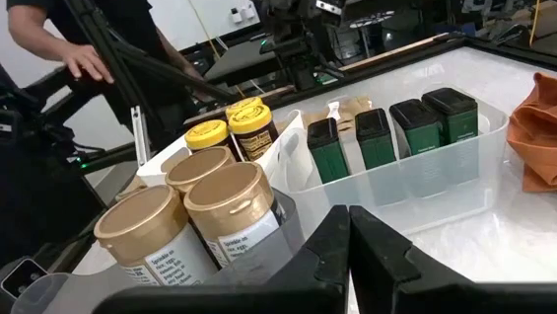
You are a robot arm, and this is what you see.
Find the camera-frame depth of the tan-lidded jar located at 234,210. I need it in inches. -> 8.1 in
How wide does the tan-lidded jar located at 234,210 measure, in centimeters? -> 5.4 cm
